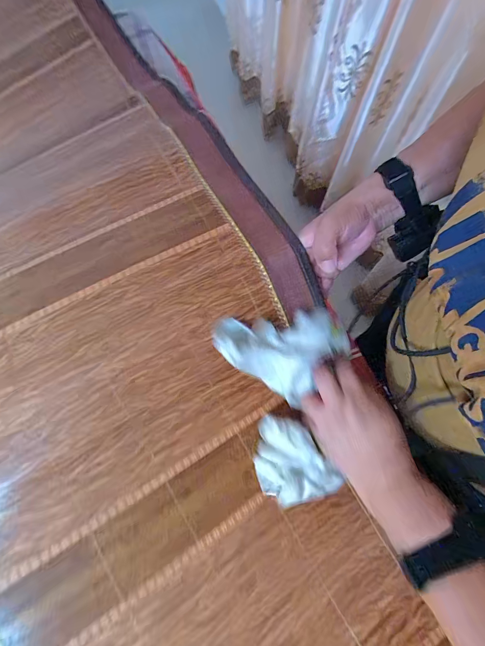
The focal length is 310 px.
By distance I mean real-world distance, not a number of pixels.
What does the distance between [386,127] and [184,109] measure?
0.668 meters

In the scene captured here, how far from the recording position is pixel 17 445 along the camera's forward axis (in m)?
0.278

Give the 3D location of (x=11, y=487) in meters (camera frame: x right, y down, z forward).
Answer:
(-0.206, 0.147, 0.273)

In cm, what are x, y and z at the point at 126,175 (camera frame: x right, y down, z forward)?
(-14.6, -18.5, 38.3)

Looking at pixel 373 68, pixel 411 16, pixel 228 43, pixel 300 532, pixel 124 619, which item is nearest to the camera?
pixel 124 619

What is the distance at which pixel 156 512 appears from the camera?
29.7cm

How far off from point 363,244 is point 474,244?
0.486 feet

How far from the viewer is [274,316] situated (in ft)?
1.114

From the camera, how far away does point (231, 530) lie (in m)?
0.306

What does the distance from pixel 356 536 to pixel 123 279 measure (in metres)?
0.381

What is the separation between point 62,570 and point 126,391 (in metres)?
0.161

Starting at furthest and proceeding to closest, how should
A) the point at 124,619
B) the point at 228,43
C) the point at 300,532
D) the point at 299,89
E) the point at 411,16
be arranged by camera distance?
1. the point at 228,43
2. the point at 299,89
3. the point at 411,16
4. the point at 300,532
5. the point at 124,619

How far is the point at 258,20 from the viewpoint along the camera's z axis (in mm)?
1282

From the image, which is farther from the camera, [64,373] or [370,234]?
[370,234]

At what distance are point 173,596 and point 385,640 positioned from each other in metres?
0.218

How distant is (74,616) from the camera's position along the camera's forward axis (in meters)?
0.262

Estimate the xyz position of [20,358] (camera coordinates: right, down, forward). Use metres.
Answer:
(-0.218, 0.035, 0.300)

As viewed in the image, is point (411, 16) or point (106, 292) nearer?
point (106, 292)

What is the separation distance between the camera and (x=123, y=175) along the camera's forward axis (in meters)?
0.381

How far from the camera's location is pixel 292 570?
12.36 inches

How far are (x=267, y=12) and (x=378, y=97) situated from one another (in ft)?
2.902

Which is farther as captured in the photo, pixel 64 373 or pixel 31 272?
pixel 31 272

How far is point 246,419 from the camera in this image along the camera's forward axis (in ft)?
1.114
